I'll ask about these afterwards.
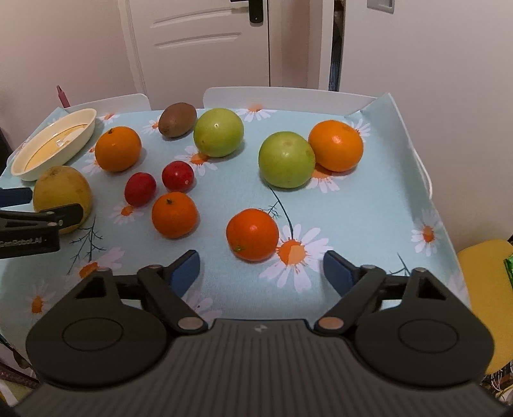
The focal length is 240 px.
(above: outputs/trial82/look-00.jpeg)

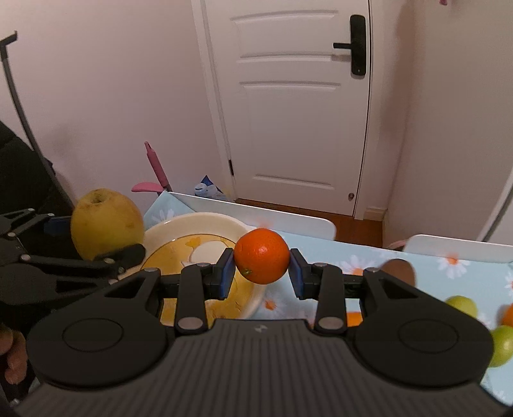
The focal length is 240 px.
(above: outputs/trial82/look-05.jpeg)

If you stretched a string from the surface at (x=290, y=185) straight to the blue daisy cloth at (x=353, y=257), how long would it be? The straight-line distance between the surface at (x=290, y=185) and the blue daisy cloth at (x=353, y=257) is 1.122m.
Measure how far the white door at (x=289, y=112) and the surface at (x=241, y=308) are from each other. The straight-line distance between the white door at (x=289, y=112) and the surface at (x=241, y=308) is 1.037m.
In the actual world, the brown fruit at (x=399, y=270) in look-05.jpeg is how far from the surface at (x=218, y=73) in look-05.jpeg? Measured in 3D, the distance from the brown fruit at (x=399, y=270) in look-05.jpeg to the surface at (x=218, y=73) in look-05.jpeg is 1.187m.
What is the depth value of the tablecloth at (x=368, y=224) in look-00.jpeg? The camera sees the tablecloth at (x=368, y=224) in look-00.jpeg at a depth of 0.195m.
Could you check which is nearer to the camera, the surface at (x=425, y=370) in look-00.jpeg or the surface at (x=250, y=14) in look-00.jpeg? In the comparison between the surface at (x=425, y=370) in look-00.jpeg and the surface at (x=250, y=14) in look-00.jpeg, the closer to the camera is the surface at (x=425, y=370) in look-00.jpeg.
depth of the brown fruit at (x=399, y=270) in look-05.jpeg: Along the camera's viewing axis, the brown fruit at (x=399, y=270) in look-05.jpeg is 0.234m out.
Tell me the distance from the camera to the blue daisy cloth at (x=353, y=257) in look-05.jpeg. The depth at the blue daisy cloth at (x=353, y=257) in look-05.jpeg is 0.294m.
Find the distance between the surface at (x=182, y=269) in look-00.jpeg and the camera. The depth at the surface at (x=182, y=269) in look-00.jpeg is 0.116m.
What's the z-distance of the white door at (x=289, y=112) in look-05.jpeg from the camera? From where the picture was taken, the white door at (x=289, y=112) in look-05.jpeg is about 1.111m away.
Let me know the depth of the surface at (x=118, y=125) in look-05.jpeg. The camera sees the surface at (x=118, y=125) in look-05.jpeg at a depth of 0.724m.
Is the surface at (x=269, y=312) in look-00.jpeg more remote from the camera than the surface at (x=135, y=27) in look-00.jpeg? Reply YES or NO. NO
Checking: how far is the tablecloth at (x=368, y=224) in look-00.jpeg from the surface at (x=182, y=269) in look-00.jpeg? distance from the tablecloth at (x=368, y=224) in look-00.jpeg to the surface at (x=182, y=269) in look-00.jpeg is roughly 0.158m
